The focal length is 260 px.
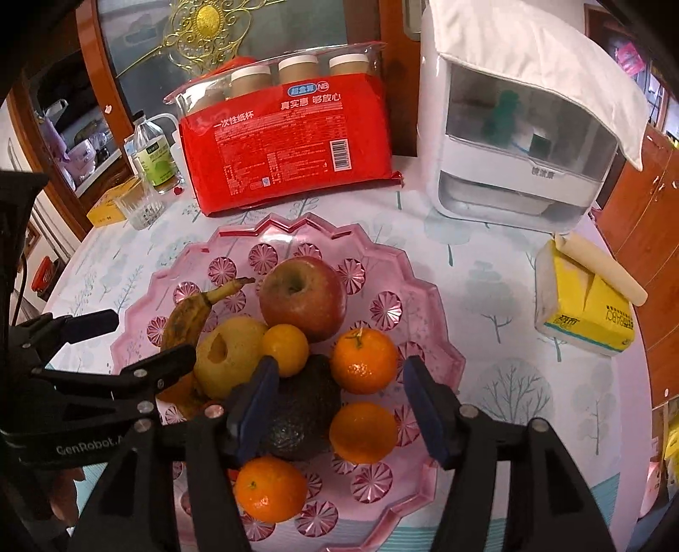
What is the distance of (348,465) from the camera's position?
5.73 inches

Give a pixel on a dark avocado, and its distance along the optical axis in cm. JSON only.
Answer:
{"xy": [304, 407], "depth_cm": 14.5}

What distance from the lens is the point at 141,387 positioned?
0.082 metres

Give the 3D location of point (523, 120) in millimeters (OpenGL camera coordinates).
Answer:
(188, 176, -171)

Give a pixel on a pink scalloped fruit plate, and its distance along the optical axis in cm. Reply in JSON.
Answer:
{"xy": [424, 297], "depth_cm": 17.0}

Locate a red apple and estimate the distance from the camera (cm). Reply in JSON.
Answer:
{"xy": [302, 297], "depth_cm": 16.9}

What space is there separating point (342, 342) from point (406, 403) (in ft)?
0.193

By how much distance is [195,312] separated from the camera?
0.643ft

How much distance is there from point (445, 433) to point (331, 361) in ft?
0.343

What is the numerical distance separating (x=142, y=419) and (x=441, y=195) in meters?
0.331

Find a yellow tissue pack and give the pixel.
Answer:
(585, 314)

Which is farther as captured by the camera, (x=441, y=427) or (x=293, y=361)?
(x=293, y=361)

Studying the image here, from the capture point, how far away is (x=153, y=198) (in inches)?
14.28

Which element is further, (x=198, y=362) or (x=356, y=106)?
(x=356, y=106)

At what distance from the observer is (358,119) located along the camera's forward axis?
272 mm

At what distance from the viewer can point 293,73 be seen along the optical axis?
9.38 inches

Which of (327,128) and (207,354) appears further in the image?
(327,128)

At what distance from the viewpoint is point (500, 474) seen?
0.143 meters

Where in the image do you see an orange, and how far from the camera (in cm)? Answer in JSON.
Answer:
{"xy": [363, 430], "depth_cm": 12.7}

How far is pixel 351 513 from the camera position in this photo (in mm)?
109

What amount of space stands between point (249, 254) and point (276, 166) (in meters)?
0.139

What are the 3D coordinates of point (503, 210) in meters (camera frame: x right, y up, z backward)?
(0.211, 0.106, -0.277)
